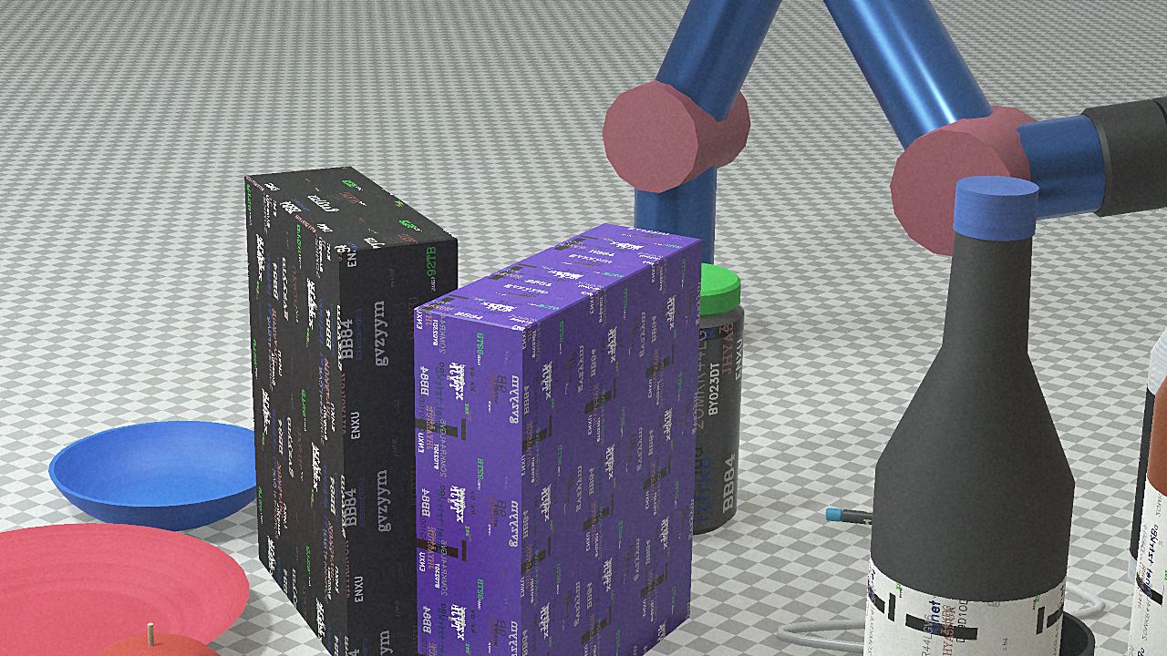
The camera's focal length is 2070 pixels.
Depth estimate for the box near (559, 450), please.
Looks like 93.6 centimetres.
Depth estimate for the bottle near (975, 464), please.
Looks like 76.5 centimetres.
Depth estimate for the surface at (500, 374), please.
Looks like 90.1 centimetres.
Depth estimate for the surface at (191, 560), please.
Looks like 110.9 centimetres.
